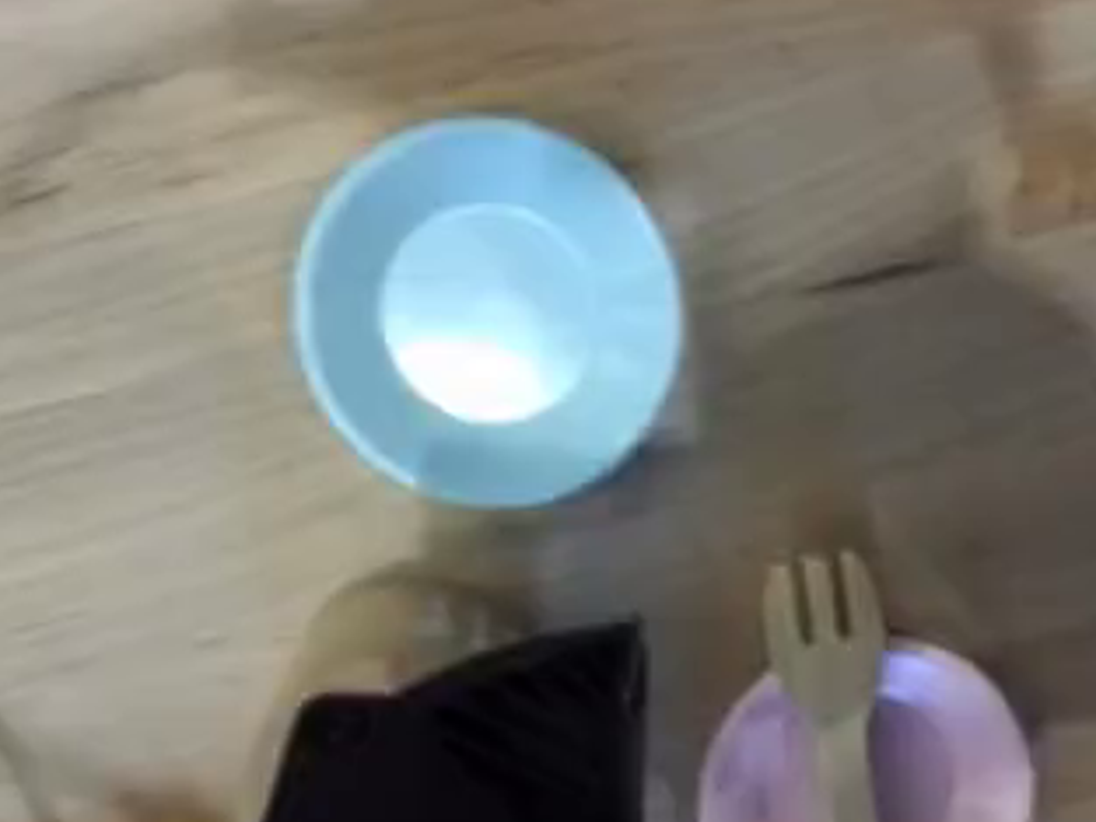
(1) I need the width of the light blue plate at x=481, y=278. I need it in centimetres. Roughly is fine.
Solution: Around 8 cm, I'd say.
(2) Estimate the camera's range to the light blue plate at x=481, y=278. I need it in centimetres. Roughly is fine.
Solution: Roughly 27 cm.
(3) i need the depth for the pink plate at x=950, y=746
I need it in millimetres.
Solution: 298 mm, roughly.
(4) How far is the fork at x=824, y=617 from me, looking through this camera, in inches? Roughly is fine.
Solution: Roughly 11 in from the viewpoint.
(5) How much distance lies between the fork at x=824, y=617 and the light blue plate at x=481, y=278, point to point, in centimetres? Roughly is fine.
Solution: About 10 cm.
